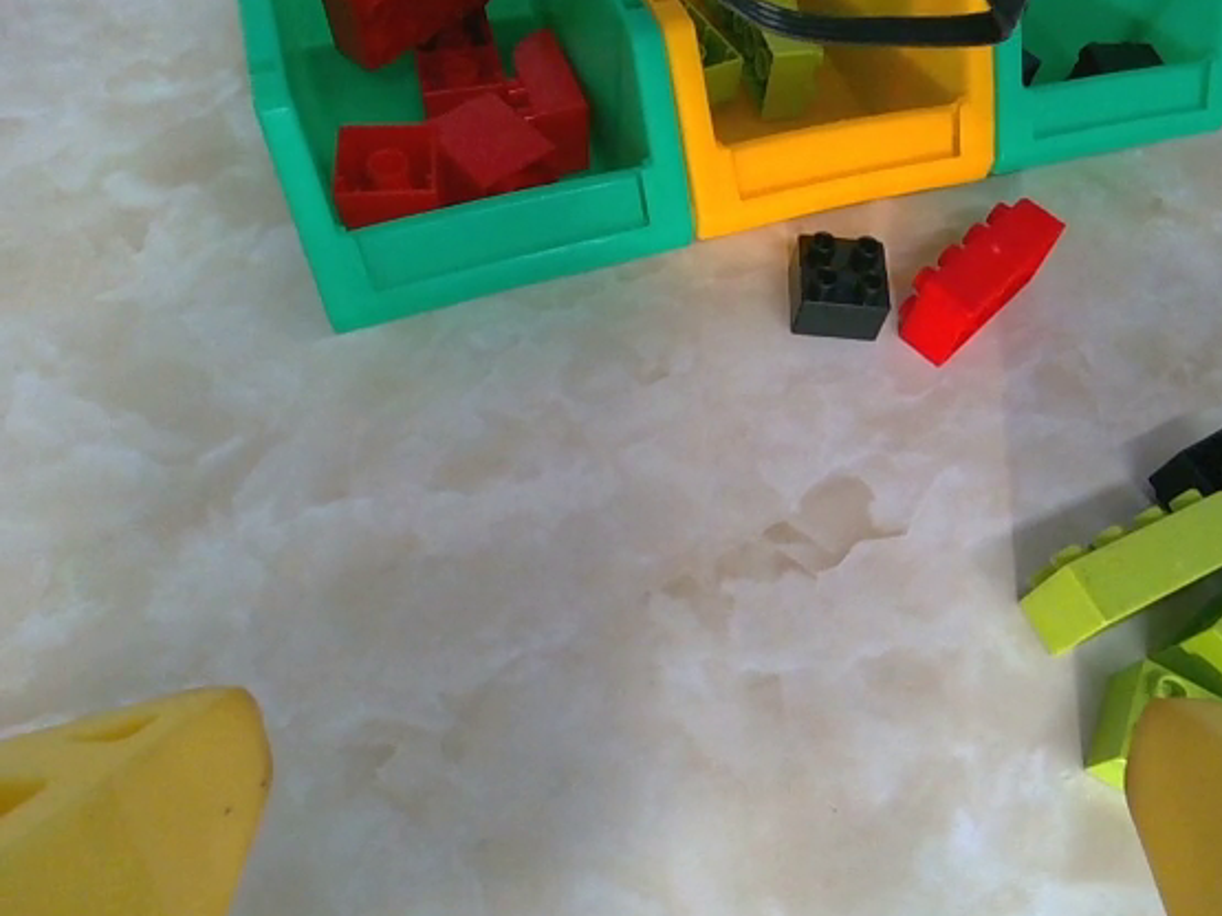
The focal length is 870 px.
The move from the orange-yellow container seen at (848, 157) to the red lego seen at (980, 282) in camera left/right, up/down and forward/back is 4.3cm right, 4.6cm down and 1.2cm back.
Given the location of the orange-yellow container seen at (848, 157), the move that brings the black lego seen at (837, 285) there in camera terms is 0.6cm right, 4.7cm up and 1.0cm forward.
